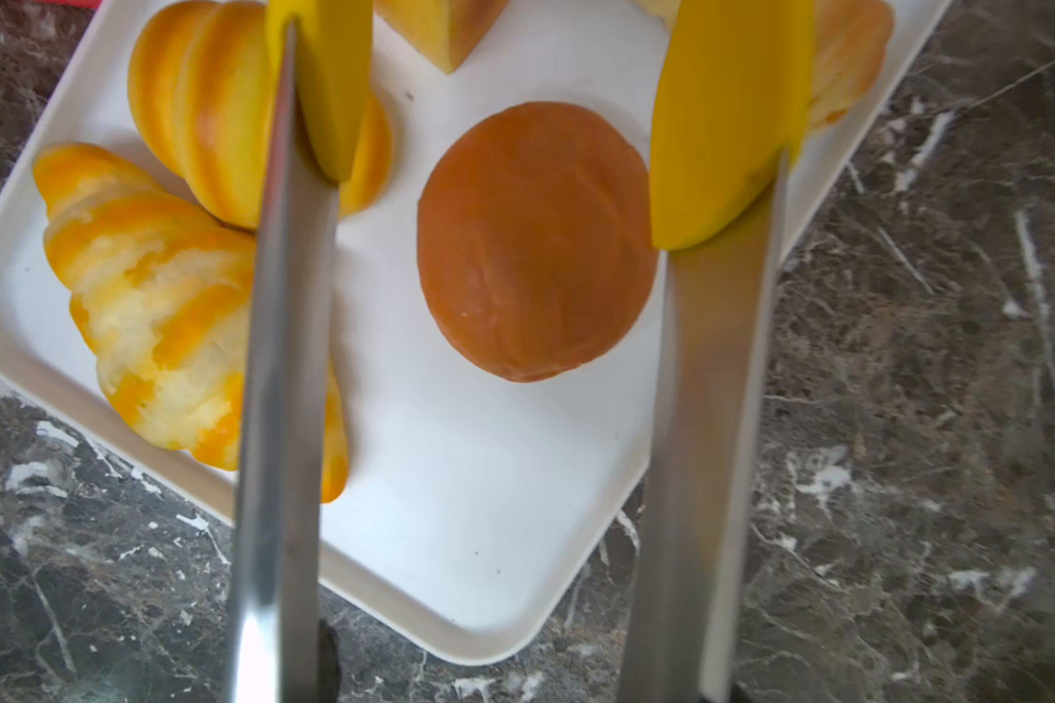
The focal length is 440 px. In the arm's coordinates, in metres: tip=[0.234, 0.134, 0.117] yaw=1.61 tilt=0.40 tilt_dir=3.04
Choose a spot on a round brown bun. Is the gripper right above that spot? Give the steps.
Round brown bun: pixel (538, 260)
Going straight down, the gripper lands at: (474, 487)
Error right in the picture ≈ 0.019 m
Error up in the picture ≈ 0.086 m
Picture right, in the arm's axes = (cos(yaw), sin(yaw)) = (cos(1.61), sin(1.61)) = (-0.039, 0.999)
Picture up, in the arm's axes = (-sin(yaw), cos(yaw)) = (-0.999, -0.039)
Move = error right × picture right + error up × picture up = 0.019 × (-0.039, 0.999) + 0.086 × (-0.999, -0.039) = (-0.087, 0.016) m
Goal = tip + move = (0.234, 0.134) + (-0.087, 0.016) = (0.147, 0.150) m
Distance to move = √((-0.087)² + 0.016²) = 0.088 m
Lined up (within 0.02 m)? 0.088 ≥ 0.02, so no
